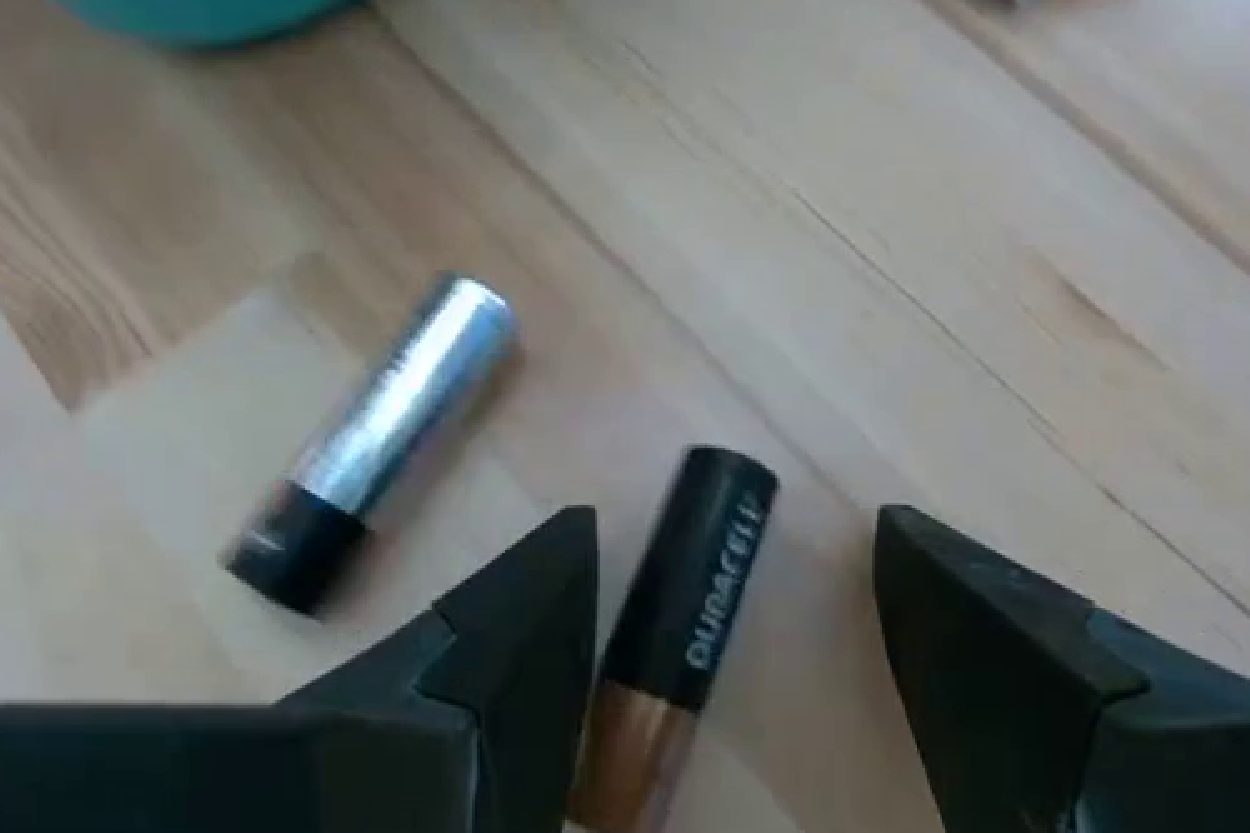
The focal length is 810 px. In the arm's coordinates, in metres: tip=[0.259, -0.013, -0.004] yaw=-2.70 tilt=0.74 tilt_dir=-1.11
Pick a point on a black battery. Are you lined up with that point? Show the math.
Black battery: pixel (683, 614)
Spot straight below the gripper: (733, 542)
Offset right in the image ≈ -0.007 m
Offset up in the image ≈ -0.010 m
Image right, in the arm's axes = (cos(yaw), sin(yaw)) = (cos(-2.70), sin(-2.70)) = (-0.904, -0.427)
Image up, in the arm's axes = (-sin(yaw), cos(yaw)) = (0.427, -0.904)
Move = offset right × image right + offset up × image up = -0.007 × (-0.904, -0.427) + (-0.010) × (0.427, -0.904) = (0.002, 0.012) m
Goal = tip + move = (0.259, -0.013) + (0.002, 0.012) = (0.261, -0.001) m
Length of the move = √(0.002² + 0.012²) = 0.012 m
Lined up (within 0.02 m)? 0.012 < 0.02, so yes
